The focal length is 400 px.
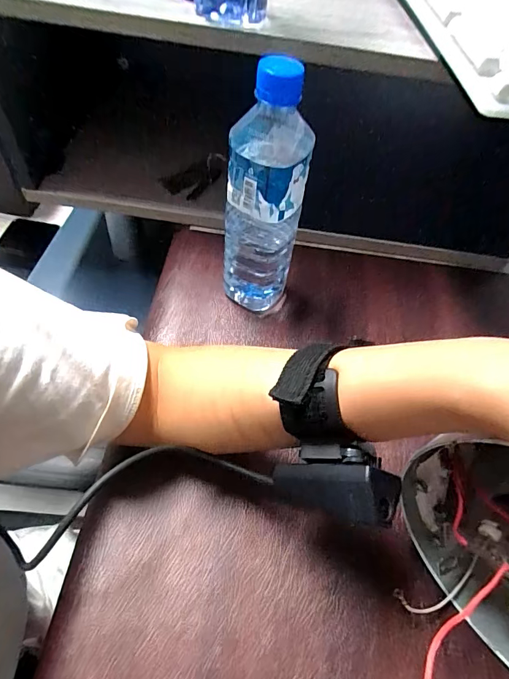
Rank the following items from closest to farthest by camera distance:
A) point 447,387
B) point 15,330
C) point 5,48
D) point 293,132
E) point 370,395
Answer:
point 447,387, point 370,395, point 15,330, point 293,132, point 5,48

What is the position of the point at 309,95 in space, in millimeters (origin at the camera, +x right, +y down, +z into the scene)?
(50, -219, 382)

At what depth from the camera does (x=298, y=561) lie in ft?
0.96

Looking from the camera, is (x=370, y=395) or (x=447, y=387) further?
(x=370, y=395)

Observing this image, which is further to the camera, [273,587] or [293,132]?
[293,132]

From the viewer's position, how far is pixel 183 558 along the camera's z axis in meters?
0.29

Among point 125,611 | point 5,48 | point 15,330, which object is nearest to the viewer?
point 15,330

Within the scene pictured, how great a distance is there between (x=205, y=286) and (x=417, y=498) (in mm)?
295

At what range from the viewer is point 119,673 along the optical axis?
0.804 ft

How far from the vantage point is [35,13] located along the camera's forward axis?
1.153 feet

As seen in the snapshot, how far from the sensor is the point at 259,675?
248mm

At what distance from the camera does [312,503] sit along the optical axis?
0.32 m

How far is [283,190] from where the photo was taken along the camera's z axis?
32.4cm

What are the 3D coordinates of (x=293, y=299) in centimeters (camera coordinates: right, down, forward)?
(4.4, -4.4, 45.8)

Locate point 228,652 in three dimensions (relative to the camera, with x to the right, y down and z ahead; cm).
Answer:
(-1.8, 21.0, 25.5)

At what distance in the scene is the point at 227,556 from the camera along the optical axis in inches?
11.46

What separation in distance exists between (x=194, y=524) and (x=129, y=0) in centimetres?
44.0

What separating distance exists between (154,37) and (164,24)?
0.057ft

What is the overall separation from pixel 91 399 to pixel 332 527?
0.671ft

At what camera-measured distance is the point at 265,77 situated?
11.12 inches

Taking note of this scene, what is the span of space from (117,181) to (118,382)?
0.41 metres

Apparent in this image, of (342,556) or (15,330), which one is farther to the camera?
(342,556)

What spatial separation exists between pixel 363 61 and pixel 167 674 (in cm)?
49.4
